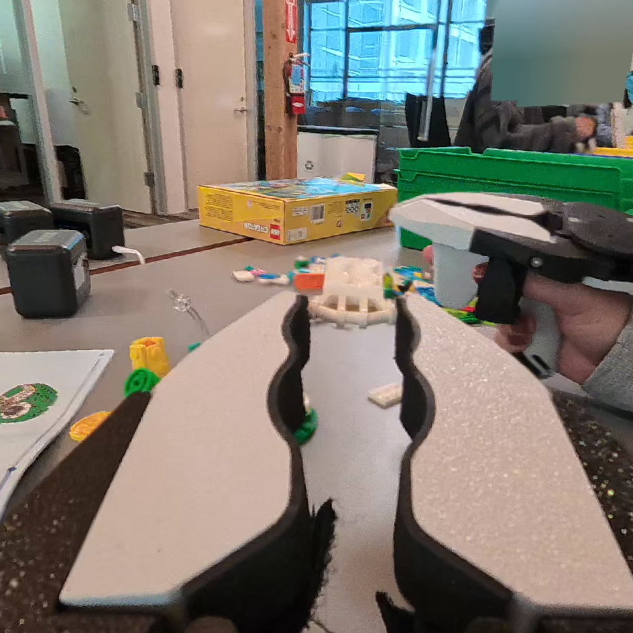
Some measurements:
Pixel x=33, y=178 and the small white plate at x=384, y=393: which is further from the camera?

Pixel x=33, y=178

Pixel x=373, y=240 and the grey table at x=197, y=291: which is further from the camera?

Pixel x=373, y=240

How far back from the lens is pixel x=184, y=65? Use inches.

190.1 in

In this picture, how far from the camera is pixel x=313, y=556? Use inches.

8.4 in

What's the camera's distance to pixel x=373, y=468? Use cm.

27.1 cm

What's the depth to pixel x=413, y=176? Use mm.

707 mm

